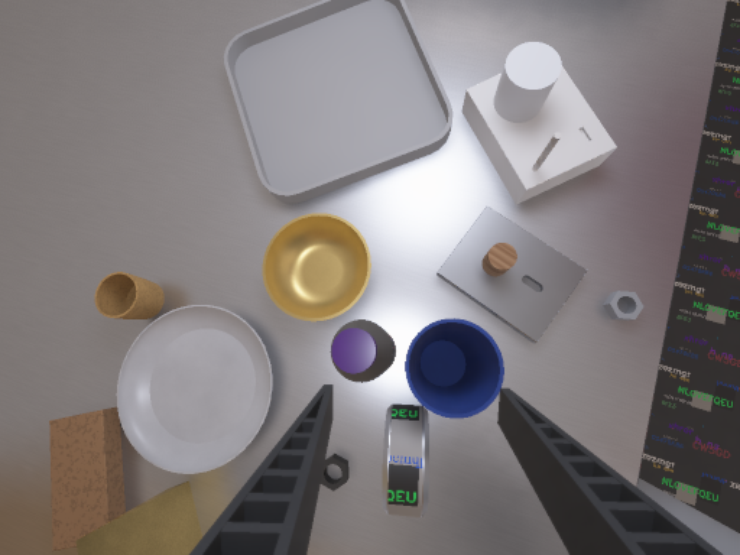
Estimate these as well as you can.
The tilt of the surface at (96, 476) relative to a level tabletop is 0°.
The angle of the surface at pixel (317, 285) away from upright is 90°.
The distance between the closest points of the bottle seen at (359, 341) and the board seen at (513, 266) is 77 millimetres.
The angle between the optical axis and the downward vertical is 12°.
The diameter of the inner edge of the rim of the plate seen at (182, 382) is 158 millimetres.
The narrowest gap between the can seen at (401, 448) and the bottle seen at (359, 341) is 26 millimetres.
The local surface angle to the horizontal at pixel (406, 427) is 45°.
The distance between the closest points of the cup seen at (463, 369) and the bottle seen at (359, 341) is 11 millimetres.
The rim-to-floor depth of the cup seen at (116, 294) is 39 millimetres.
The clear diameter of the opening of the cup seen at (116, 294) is 42 millimetres.
